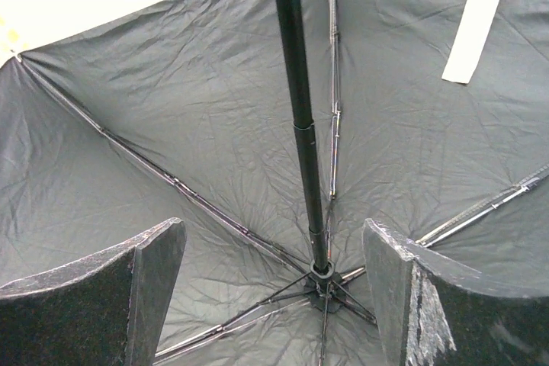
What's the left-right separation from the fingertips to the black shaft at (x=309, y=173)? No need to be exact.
2 centimeters right
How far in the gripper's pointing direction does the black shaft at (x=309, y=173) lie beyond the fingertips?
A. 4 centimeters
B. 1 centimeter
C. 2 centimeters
A
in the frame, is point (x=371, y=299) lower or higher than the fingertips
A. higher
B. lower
B
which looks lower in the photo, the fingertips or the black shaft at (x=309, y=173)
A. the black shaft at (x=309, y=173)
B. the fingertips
B
